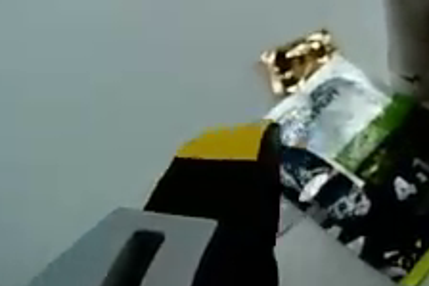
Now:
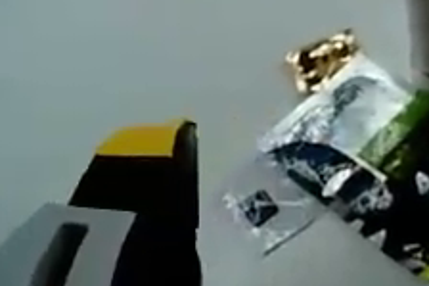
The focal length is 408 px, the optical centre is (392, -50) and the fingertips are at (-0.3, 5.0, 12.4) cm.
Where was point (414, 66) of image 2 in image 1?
[392, 68]
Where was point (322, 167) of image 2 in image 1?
[299, 172]
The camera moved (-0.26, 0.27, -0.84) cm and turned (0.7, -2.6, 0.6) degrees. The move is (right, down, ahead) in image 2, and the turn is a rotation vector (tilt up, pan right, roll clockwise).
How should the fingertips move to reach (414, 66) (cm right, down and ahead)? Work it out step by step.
In image 1: (392, 68)
Lens distortion: small
Without the rotation = (392, 68) rotated by (-0.7, 2.6, -0.6) degrees = (412, 73)
Shift in y = 73 - 66 = 7 px, too small to triangulate
Estimated depth ~ 28.2 cm
Right of the camera ~ 1.6 cm
Down from the camera ~ 8.2 cm
From the fingertips = (right, down, depth) - fingertips = (1.6, 8.2, 28.2) - (-0.3, 5.0, 12.4) = (1.9, 3.2, 15.8) cm
Is that point where the fingertips would close? no
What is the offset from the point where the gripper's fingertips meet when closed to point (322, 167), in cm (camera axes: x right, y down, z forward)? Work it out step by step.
In image 1: (299, 172)
Lens distortion: too large to triangulate
Estimated depth ~ 24.8 cm
Right of the camera ~ -4.8 cm
Down from the camera ~ 14.9 cm
From the fingertips = (right, down, depth) - fingertips = (-4.8, 14.9, 24.8) - (-0.3, 5.0, 12.4) = (-4.5, 9.9, 12.4) cm
Is that point where the fingertips would close? no
